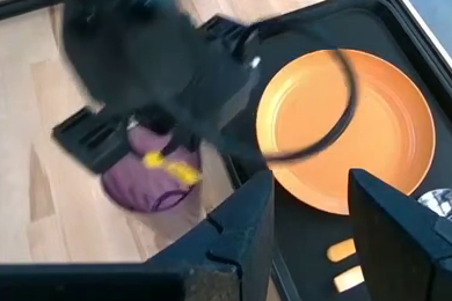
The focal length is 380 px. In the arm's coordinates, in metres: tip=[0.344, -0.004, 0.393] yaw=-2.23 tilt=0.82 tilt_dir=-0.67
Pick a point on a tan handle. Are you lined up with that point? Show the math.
Tan handle: at (340, 250)
Spot straight below the gripper: (286, 276)
Offset right in the image ~ 0.069 m
Offset up in the image ~ 0.030 m
Image right, in the arm's axes = (cos(yaw), sin(yaw)) = (cos(-2.23), sin(-2.23)) = (-0.612, -0.790)
Image up, in the arm's axes = (-sin(yaw), cos(yaw)) = (0.790, -0.612)
Move = offset right * image right + offset up * image up = 0.069 * (-0.612, -0.790) + 0.030 * (0.790, -0.612) = (-0.019, -0.073) m
New position = tip + move = (0.344, -0.004) + (-0.019, -0.073) = (0.325, -0.077) m
Length of the move = sqrt((-0.019)**2 + (-0.073)**2) = 0.075 m
Lined up (within 0.02 m)? 0.075 >= 0.02, so no
